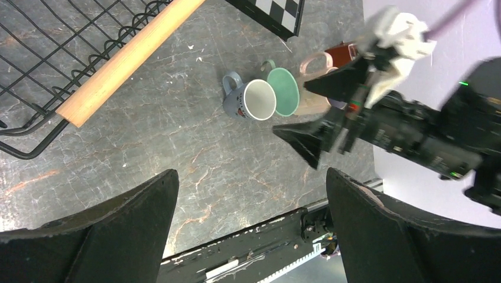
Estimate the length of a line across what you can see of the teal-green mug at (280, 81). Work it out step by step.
Real size ≈ 11.2 cm
Opposite edges: (272, 60), (292, 114)
Size in pixels = √((292 − 272)² + (114 − 60)²) = 58 px
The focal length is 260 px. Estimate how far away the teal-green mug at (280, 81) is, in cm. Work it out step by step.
Depth = focal length × real size / size in pixels = 260 × 11.2 / 58 = 50.2 cm
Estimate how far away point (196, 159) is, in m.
0.45
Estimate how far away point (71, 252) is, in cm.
6.1
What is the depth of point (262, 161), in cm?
53.9
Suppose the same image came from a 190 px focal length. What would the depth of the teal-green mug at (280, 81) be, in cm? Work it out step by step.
Depth = focal length × real size / size in pixels = 190 × 11.2 / 58 = 36.7 cm
